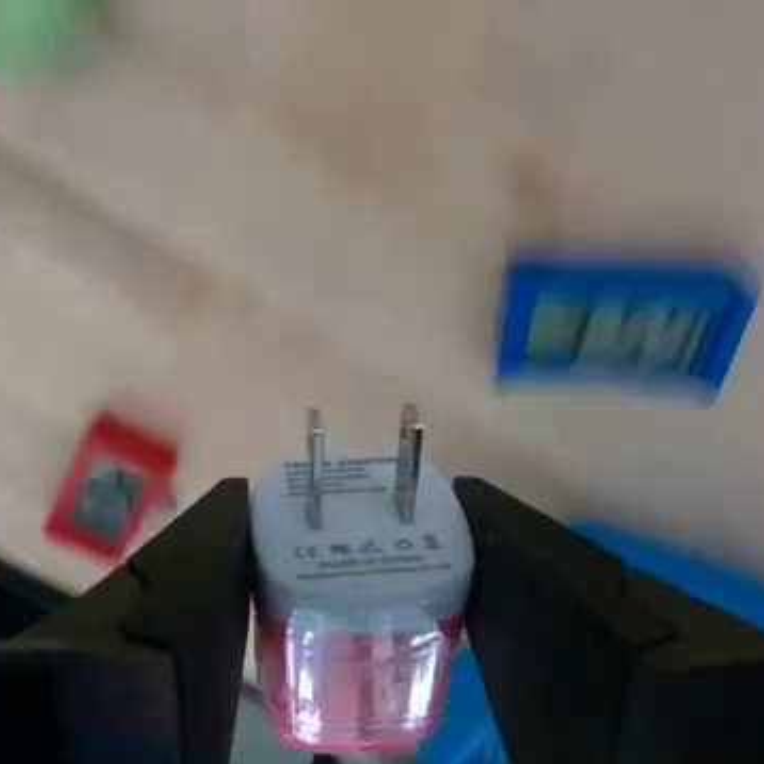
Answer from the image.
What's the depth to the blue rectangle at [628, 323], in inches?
7.9in
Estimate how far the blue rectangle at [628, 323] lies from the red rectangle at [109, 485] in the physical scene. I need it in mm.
191mm
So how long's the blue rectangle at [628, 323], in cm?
6.8cm
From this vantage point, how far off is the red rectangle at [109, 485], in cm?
27.1cm
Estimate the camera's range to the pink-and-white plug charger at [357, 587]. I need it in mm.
82mm
